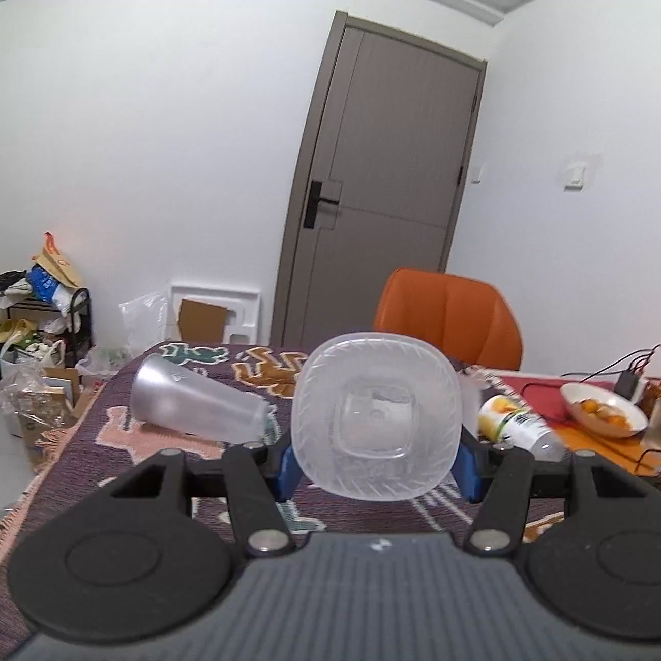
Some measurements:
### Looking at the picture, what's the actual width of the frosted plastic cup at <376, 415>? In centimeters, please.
5.3 cm.

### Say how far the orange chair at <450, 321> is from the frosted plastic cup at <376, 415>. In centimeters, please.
94.5 cm.

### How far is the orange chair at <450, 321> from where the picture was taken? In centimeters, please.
103.9 cm.

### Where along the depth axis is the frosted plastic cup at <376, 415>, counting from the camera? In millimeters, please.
117 mm.

